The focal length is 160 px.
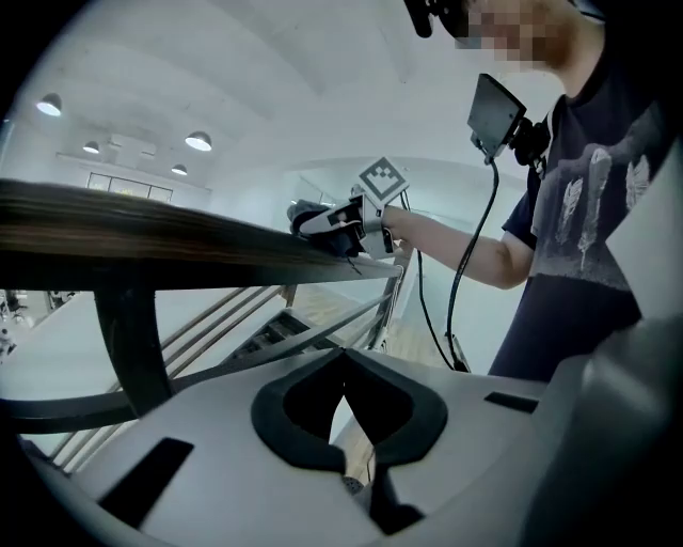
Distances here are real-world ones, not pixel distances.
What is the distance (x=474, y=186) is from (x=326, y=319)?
3494 mm

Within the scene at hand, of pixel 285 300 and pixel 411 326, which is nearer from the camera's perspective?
pixel 285 300

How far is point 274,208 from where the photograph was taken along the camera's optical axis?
272.6cm

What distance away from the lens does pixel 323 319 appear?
7.318 ft

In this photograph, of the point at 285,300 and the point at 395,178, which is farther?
the point at 285,300

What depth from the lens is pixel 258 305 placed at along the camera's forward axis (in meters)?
1.848

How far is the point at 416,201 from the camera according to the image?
9.805 ft

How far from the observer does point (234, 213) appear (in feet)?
11.612

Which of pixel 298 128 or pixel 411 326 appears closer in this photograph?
pixel 298 128

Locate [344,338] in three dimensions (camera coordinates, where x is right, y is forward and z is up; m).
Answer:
(0.023, 1.934, -0.833)

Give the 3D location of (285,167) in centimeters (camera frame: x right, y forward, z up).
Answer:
(-94.0, 231.2, 173.4)

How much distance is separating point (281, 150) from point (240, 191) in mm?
1898

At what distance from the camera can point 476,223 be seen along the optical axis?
2.477 m

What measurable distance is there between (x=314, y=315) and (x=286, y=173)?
8.658 feet

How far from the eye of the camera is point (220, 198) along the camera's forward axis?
406.0 centimetres

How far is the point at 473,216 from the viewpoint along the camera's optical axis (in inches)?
97.77

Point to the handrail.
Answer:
(161, 240)

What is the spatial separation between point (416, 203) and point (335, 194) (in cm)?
199.2
